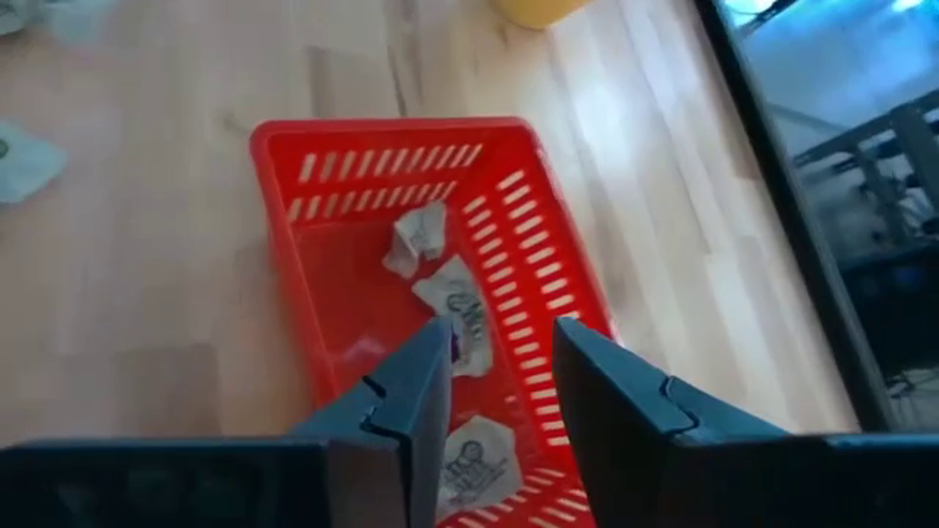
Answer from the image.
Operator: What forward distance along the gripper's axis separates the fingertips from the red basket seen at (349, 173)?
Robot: Estimated 7.4 cm.
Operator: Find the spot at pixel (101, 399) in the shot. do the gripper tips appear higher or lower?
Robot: In the shot, the gripper tips appear higher than the spot at pixel (101, 399).
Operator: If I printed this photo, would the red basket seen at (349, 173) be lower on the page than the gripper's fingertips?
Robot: No.
